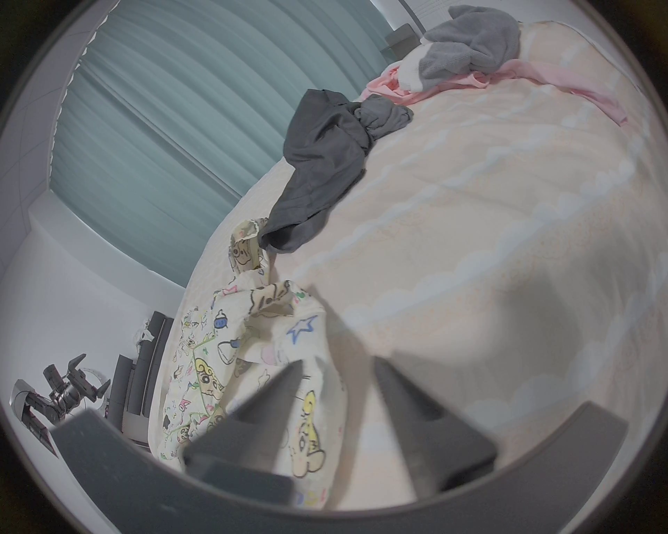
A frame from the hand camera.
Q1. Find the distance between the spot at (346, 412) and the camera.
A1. Depth: 93 millimetres.

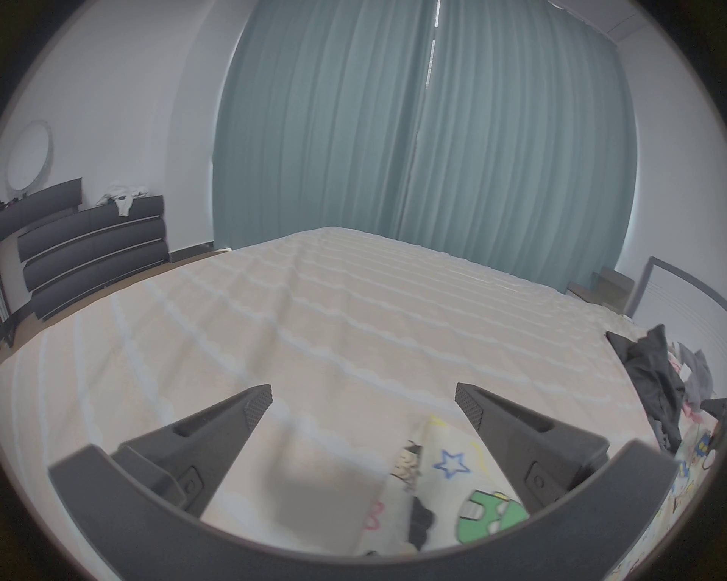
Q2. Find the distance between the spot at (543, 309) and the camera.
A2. Depth: 453 millimetres.

